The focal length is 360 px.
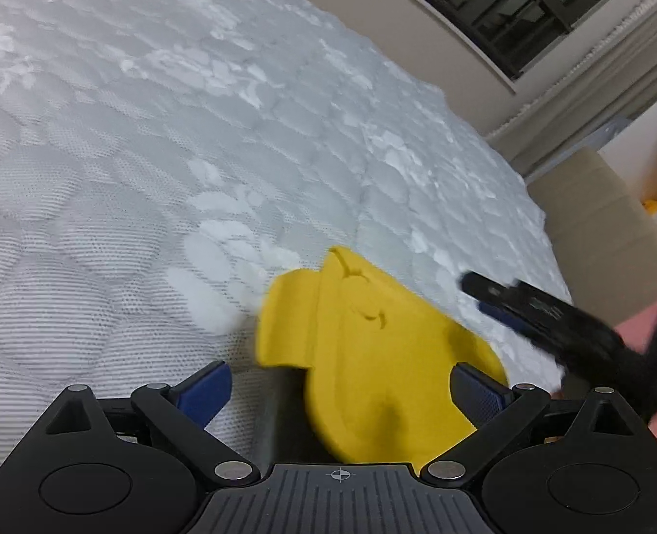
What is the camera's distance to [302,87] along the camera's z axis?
480 millimetres

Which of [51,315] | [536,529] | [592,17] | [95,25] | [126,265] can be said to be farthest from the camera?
[592,17]

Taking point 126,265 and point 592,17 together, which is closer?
point 126,265

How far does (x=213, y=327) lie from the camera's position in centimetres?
21.2

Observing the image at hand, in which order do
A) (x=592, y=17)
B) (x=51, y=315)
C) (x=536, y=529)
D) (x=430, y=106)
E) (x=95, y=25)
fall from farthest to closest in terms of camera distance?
(x=592, y=17)
(x=430, y=106)
(x=95, y=25)
(x=51, y=315)
(x=536, y=529)

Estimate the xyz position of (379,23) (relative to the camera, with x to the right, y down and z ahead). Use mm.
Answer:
(258, -1301, 1609)

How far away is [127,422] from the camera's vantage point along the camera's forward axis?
0.081 meters

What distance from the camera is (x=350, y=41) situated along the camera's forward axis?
2.777ft

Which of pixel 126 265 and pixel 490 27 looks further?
pixel 490 27

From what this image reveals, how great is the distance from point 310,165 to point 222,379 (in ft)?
0.959

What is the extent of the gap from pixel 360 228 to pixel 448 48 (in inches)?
71.67

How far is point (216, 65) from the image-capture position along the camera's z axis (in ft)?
1.259

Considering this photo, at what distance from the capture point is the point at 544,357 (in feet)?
1.595

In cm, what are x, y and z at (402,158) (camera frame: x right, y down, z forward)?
(11.4, -16.9, 53.7)

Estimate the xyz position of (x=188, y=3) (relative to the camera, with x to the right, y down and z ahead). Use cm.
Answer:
(-23.4, -43.3, 44.7)

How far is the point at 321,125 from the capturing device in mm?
446

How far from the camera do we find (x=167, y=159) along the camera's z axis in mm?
261

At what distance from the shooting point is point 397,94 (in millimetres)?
772

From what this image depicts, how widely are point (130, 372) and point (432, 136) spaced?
72.8 cm

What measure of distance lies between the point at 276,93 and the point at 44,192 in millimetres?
323

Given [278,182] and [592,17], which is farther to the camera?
[592,17]

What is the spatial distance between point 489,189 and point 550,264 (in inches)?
10.83

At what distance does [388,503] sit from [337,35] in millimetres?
1000
